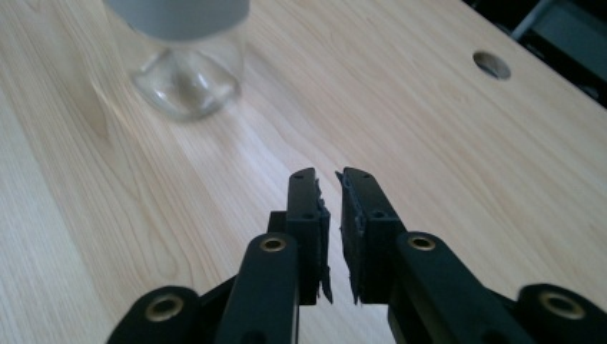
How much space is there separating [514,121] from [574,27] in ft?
4.436

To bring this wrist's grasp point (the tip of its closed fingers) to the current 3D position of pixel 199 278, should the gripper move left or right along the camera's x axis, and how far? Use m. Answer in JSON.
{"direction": "left", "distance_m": 0.067}

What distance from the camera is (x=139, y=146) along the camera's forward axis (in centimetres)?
20.9

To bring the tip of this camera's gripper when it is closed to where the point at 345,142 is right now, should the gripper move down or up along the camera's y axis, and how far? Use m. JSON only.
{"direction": "up", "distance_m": 0.030}

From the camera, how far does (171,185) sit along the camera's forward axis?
7.87 inches

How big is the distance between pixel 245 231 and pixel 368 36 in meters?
0.261

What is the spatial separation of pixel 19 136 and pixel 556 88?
20.77 inches

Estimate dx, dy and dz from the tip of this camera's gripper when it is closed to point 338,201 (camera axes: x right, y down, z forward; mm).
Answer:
(17, 15, 110)

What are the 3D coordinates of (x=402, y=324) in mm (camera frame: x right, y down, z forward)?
(22, 34, 68)

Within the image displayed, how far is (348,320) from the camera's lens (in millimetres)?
182

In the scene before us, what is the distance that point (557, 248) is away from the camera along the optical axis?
0.810ft

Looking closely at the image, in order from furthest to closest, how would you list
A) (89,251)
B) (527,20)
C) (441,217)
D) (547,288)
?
(527,20) > (441,217) > (89,251) > (547,288)

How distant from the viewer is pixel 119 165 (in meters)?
0.199

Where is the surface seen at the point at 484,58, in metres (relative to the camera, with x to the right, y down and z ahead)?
(0.220, -0.138, 0.375)

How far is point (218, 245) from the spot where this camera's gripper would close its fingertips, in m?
0.103

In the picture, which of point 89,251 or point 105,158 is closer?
point 89,251

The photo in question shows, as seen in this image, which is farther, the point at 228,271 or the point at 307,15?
the point at 307,15

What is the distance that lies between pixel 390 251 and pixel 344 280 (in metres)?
0.128

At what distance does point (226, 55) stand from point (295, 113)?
0.083 metres

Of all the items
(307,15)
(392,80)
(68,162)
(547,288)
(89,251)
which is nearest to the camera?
(547,288)

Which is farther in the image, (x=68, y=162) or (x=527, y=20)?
(x=527, y=20)

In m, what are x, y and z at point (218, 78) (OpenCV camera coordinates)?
(-0.070, -0.077, 0.255)

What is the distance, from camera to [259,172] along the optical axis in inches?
8.68

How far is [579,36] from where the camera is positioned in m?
1.223

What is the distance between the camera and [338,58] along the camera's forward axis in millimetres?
310

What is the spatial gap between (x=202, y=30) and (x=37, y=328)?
0.566 feet

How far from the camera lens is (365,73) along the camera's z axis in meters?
0.306
